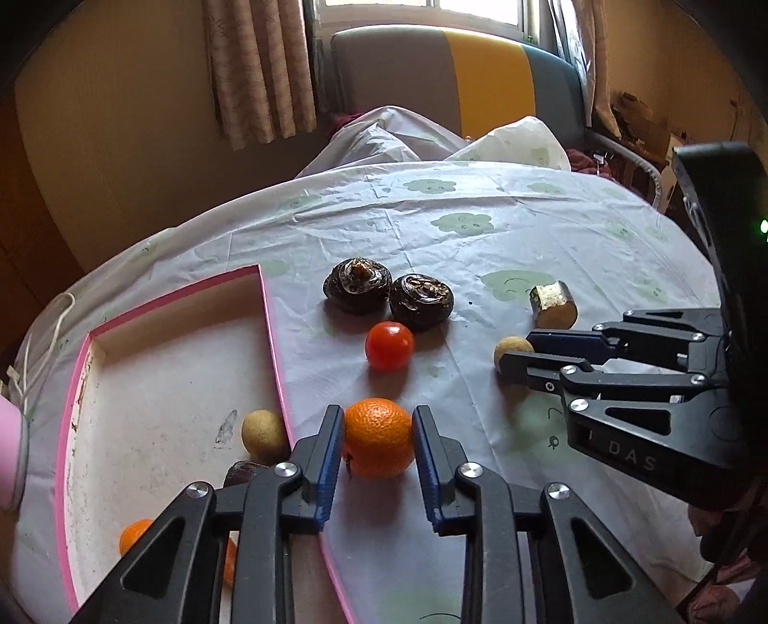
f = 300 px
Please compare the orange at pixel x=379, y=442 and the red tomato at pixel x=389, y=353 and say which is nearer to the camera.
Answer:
The orange
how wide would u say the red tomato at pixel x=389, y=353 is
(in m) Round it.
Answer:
0.03 meters
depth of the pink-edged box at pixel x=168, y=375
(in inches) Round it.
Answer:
7 inches
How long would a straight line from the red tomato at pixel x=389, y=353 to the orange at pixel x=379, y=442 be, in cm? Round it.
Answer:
6 centimeters
